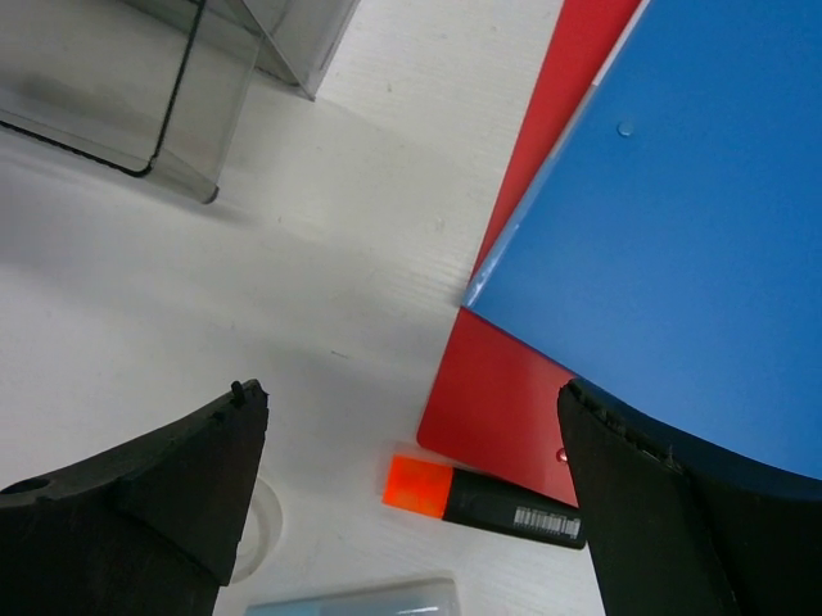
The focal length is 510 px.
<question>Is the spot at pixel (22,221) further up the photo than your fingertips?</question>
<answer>Yes.</answer>
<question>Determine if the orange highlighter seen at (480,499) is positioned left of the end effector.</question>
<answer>No.</answer>
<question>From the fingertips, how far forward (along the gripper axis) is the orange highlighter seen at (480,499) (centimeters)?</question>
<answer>1.5 centimeters.</answer>
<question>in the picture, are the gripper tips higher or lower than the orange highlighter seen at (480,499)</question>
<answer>Higher.</answer>
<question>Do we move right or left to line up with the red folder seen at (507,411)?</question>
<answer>Right.</answer>
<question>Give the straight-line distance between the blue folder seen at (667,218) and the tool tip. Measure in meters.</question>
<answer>0.172 meters.</answer>
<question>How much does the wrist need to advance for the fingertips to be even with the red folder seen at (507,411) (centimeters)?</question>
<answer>5.3 centimeters.</answer>
